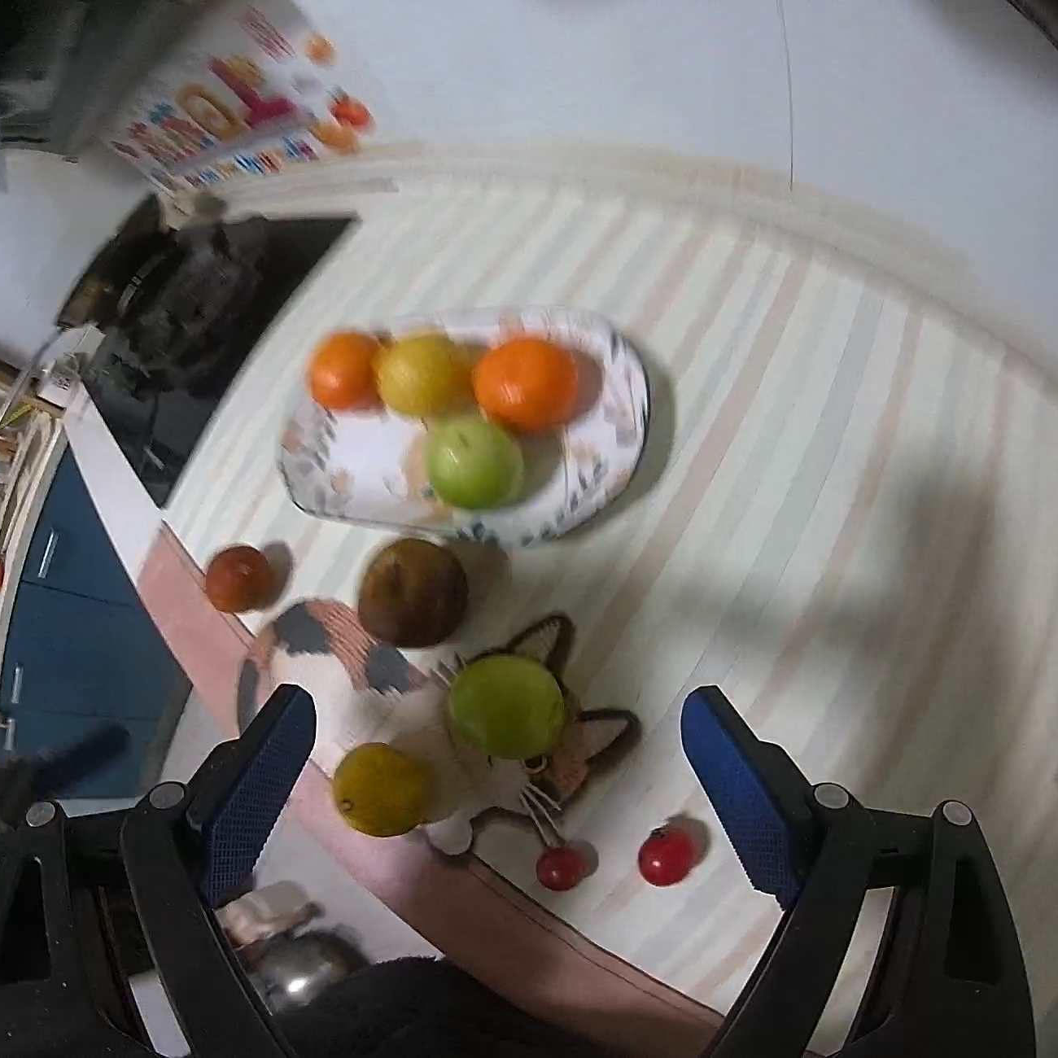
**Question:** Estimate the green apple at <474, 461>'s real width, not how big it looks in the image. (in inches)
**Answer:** roughly 2.1 in

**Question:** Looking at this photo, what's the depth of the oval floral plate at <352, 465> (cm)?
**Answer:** roughly 36.1 cm

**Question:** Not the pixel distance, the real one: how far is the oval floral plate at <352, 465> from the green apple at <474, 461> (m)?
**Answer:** roughly 0.142 m

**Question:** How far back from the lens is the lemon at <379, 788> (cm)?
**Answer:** roughly 24.7 cm

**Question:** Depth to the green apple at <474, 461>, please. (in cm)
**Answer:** roughly 25.8 cm

